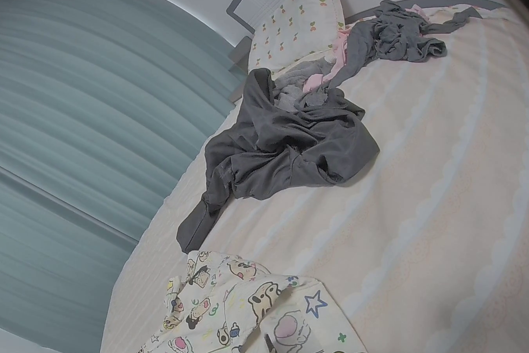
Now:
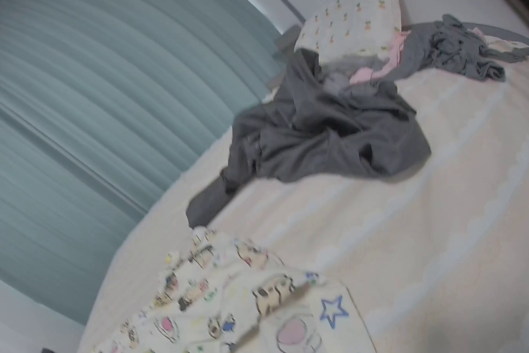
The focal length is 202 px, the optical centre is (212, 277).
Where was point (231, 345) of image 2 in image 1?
[239, 348]
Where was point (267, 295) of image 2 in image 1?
[260, 301]
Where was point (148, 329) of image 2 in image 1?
[163, 351]
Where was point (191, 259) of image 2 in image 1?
[190, 282]
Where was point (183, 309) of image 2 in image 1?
[192, 327]
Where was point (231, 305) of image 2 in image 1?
[233, 314]
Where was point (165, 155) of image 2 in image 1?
[144, 184]
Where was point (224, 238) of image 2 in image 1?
[216, 258]
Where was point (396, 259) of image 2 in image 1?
[359, 251]
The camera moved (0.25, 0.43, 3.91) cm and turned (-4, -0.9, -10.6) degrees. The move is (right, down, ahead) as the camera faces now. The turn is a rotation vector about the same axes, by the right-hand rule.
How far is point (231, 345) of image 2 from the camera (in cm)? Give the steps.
Match in image 1: (239, 348)
Lens distortion: small
Corrected for the turn = (239, 348) rotated by (4, 0.9, 10.6) degrees = (230, 337)
Shift in y = 337 - 345 = -8 px, too small to triangulate
Depth by eye ≈ 17.9 cm
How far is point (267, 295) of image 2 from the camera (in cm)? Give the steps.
Match in image 1: (260, 301)
Lens distortion: small
Corrected for the turn = (260, 301) rotated by (4, 0.9, 10.6) degrees = (259, 296)
Shift in x = 259 - 267 = -8 px, too small to triangulate
Depth by eye ≈ 16.5 cm
